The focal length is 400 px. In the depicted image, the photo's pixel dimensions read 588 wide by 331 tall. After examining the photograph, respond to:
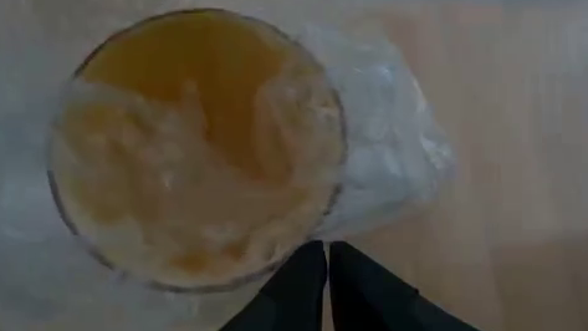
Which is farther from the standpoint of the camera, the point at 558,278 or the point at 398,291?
the point at 558,278

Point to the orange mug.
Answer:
(197,138)

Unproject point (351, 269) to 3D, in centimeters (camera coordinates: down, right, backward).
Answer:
(2.2, 1.2, -8.4)

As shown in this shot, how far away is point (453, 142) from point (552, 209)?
7.0 centimetres

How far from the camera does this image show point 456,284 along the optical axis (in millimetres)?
217

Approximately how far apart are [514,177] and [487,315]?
8.7 centimetres

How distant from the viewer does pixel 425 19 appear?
0.293 meters

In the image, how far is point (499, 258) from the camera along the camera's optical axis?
8.87 inches

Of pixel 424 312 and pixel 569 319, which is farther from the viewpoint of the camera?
pixel 569 319

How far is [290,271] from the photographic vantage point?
0.082m

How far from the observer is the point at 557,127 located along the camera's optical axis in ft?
0.871

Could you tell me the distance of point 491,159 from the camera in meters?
0.252

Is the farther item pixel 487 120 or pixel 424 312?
pixel 487 120

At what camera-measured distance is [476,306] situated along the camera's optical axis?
0.213 meters

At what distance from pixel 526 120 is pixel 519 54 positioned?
0.054 m

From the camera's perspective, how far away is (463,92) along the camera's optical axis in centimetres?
27.1

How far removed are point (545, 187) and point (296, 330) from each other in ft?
0.796

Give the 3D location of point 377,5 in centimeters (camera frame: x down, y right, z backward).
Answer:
(-11.3, 5.9, -29.4)
